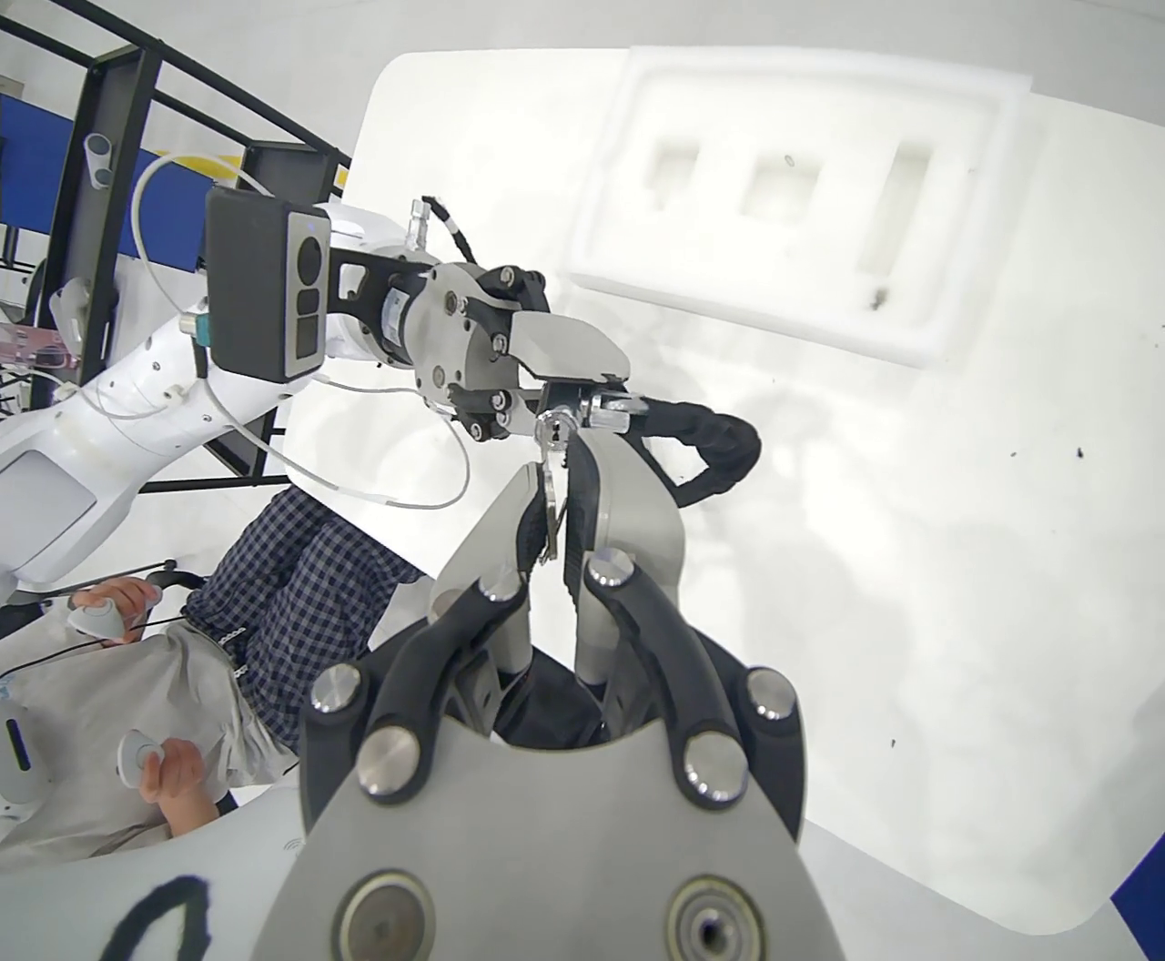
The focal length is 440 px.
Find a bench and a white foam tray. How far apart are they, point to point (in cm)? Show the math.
Bench: pixel (909, 565), depth ≈ 32.6 cm
White foam tray: pixel (821, 282), depth ≈ 31.9 cm
Gap in the image plane ≈ 22.9 cm
Depth gap = 32.6 − 31.9 = 0.7 cm
Straight-line distance = √(gap in the image plane² + depth gap²) = √(22.9² + 0.7²) = 22.9 cm
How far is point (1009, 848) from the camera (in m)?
0.292
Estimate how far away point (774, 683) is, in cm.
6.9
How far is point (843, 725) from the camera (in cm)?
34.6
